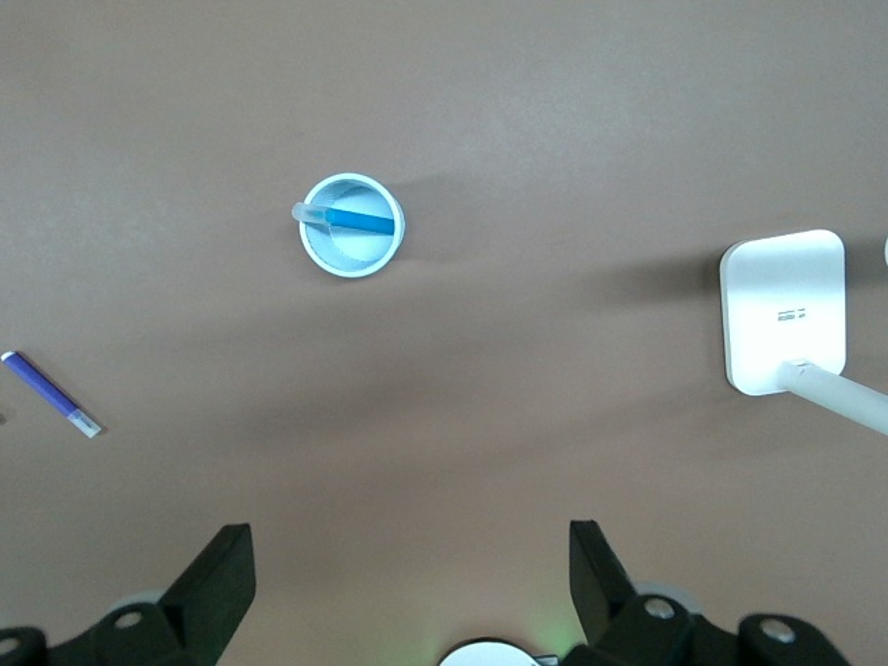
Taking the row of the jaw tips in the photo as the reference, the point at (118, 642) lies below it.
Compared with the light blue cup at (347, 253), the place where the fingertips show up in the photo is lower.
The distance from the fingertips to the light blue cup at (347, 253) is 0.433 metres.
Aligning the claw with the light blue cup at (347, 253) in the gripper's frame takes 0.089 metres to the left and 0.098 metres up.
